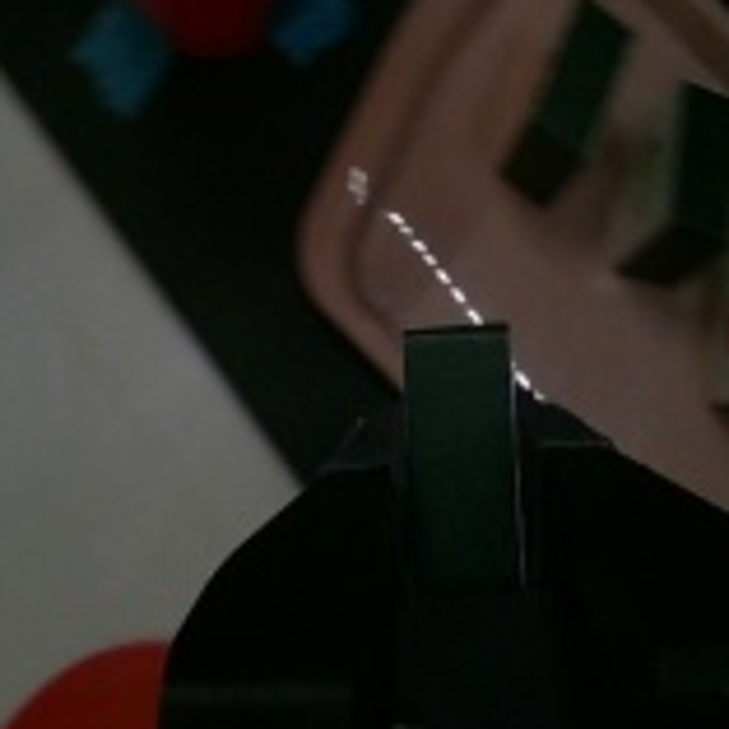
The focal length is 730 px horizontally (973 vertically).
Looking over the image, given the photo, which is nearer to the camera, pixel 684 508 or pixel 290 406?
pixel 684 508

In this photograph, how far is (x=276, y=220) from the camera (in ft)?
0.827

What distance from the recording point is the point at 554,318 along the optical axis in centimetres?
25.2

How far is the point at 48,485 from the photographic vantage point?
234 mm

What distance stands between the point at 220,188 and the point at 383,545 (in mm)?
179

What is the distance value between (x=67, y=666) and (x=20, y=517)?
3.7 centimetres

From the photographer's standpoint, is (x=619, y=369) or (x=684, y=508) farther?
(x=619, y=369)

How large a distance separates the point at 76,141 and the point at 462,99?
0.133 meters

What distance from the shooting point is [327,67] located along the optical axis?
26.0 cm

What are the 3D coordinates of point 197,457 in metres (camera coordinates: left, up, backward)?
(0.053, -0.022, -0.239)

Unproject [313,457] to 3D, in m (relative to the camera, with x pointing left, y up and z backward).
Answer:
(0.016, -0.023, -0.241)

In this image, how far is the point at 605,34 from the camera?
0.233 meters

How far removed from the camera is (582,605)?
0.092m

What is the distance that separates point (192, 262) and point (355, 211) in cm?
5.6

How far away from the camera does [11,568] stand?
229 millimetres

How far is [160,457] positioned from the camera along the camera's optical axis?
9.38 inches

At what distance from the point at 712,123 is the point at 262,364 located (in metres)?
0.159

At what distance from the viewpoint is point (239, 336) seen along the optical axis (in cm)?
24.5

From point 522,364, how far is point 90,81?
164 mm

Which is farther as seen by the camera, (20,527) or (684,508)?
(20,527)

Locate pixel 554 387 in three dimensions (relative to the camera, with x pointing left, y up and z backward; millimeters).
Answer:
(-66, -6, -248)
